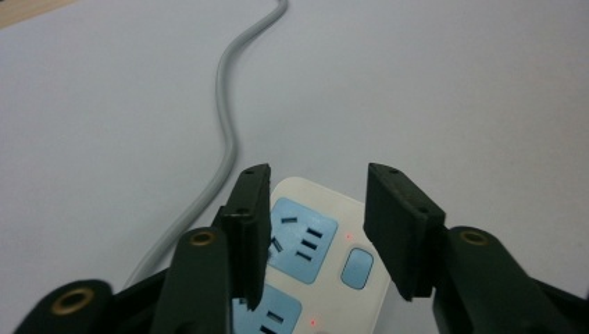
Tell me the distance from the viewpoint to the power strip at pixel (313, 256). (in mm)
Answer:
Approx. 151mm
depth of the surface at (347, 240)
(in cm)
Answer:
Approx. 15.4cm
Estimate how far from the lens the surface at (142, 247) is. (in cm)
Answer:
Approx. 18.7cm
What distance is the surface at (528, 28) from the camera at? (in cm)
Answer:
Approx. 26.1cm
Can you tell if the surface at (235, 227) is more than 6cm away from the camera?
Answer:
Yes
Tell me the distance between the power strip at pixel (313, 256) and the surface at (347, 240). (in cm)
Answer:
Approx. 2.0cm
